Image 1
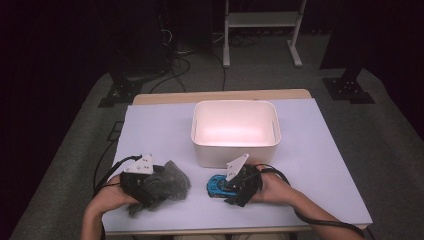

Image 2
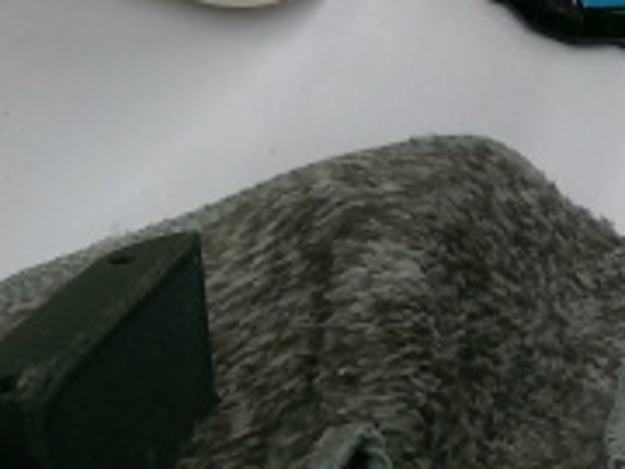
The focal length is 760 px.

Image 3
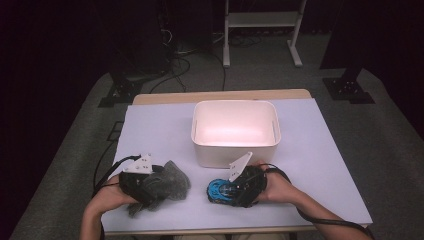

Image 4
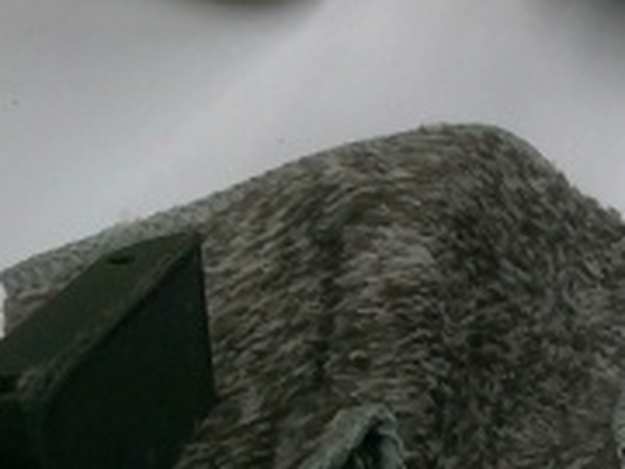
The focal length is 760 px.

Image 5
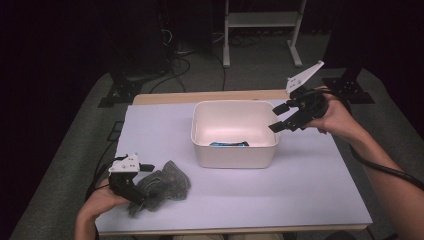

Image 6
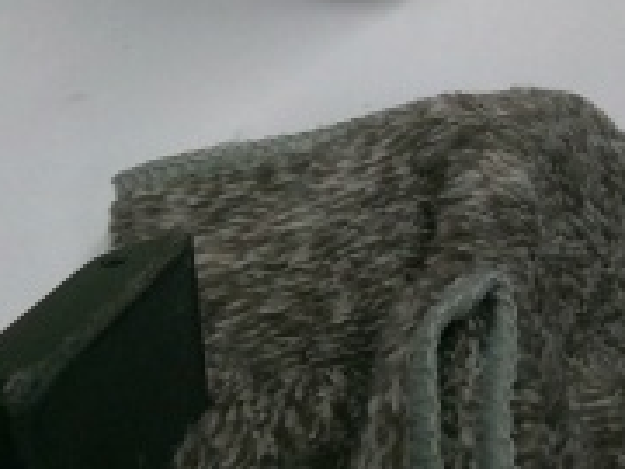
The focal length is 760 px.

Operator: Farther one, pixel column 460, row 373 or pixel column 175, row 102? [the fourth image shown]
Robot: Pixel column 175, row 102
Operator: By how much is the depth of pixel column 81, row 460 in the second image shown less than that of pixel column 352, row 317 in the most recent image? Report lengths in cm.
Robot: 7.6 cm
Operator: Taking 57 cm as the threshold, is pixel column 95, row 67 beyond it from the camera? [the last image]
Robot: No
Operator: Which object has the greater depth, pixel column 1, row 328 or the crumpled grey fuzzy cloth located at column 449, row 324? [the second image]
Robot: Pixel column 1, row 328
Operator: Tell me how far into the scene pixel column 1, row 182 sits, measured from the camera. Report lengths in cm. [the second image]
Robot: About 21.2 cm
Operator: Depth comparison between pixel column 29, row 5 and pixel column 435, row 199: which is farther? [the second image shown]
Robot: Pixel column 29, row 5
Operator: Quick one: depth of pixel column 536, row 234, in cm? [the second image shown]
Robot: About 14.7 cm
